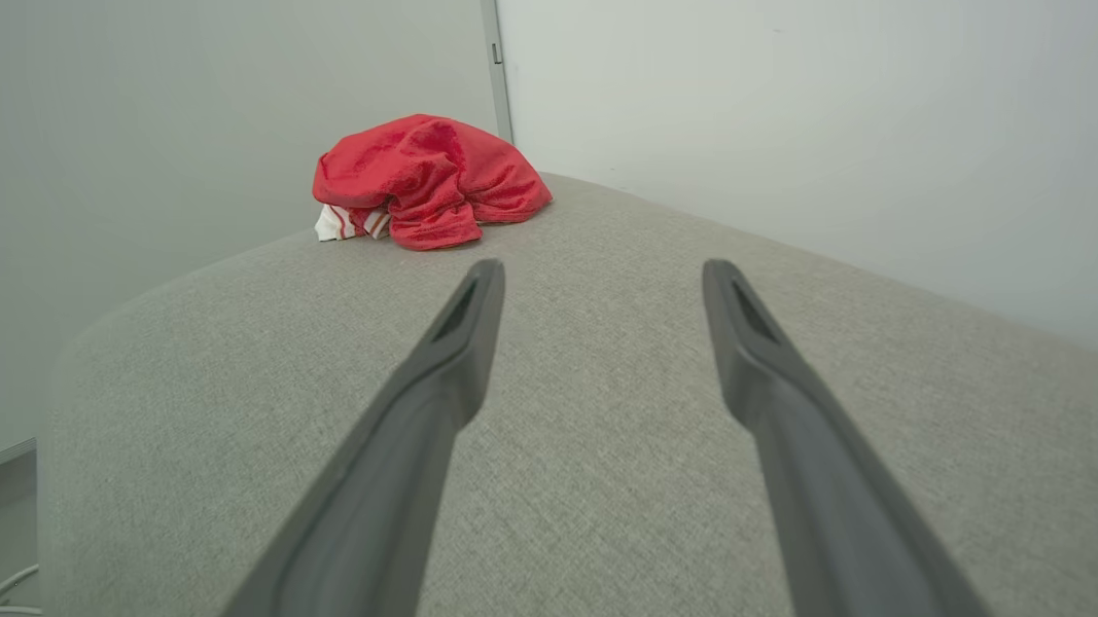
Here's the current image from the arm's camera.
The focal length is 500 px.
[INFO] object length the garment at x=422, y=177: 20.2cm
